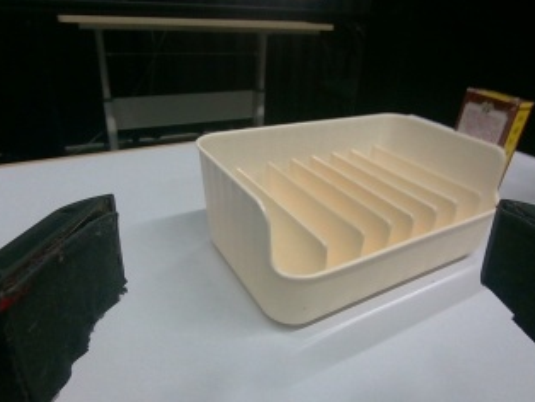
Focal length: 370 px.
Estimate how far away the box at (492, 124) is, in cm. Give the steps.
Real size ≈ 6.1 cm
Endpoints: (461, 112), (519, 136)
Size in the image = √((519 - 461)² + (136 - 112)²) = 63 px
Depth = focal length × real size / size in the image = 370 × 6.1 / 63 = 35.8 cm
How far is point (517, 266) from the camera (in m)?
0.08
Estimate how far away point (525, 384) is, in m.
0.22
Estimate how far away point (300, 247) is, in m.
0.25
